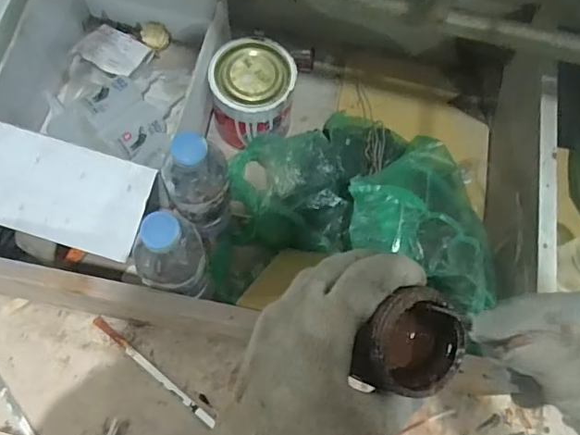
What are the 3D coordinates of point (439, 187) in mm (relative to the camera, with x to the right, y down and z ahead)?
(154, -31, 543)

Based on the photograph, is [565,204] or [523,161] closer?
[523,161]

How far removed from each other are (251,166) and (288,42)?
190mm

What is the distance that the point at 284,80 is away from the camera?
58.3cm

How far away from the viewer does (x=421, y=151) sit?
55.5 cm

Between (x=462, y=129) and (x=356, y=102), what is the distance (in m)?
0.140

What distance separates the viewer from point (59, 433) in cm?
55.6

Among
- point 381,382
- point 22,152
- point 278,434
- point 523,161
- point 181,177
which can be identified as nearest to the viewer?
point 278,434

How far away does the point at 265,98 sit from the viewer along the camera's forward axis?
58.0 centimetres

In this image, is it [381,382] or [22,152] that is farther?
[22,152]

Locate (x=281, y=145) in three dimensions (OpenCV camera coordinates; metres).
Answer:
(-0.010, -0.079, 0.569)

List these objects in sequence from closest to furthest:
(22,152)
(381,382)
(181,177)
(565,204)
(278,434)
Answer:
(278,434) < (381,382) < (181,177) < (22,152) < (565,204)

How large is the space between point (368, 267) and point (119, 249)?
0.320m

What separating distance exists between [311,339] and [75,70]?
56.6 centimetres

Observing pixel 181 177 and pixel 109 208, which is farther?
pixel 109 208

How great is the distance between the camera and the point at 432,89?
2.281 feet

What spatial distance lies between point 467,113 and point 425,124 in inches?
2.44

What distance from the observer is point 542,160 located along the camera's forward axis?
0.533m

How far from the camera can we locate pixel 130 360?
582 millimetres

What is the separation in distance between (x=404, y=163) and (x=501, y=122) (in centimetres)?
19.1

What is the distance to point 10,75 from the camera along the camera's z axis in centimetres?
53.5

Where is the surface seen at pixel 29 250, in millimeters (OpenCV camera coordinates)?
(-272, 34, 533)

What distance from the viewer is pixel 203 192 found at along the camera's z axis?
464mm
